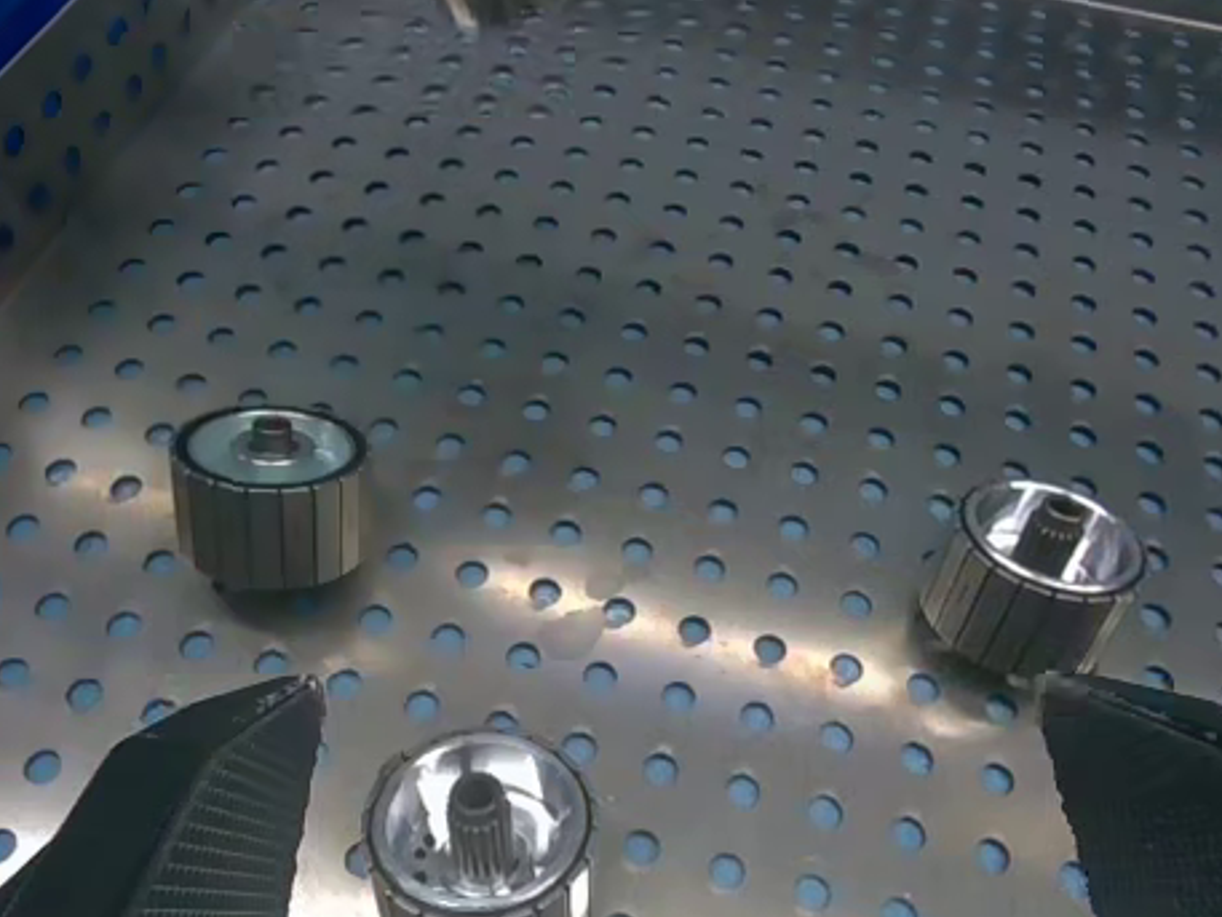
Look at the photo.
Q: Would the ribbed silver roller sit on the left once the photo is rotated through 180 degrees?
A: No.
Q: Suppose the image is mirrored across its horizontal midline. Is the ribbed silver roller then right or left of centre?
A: Left.
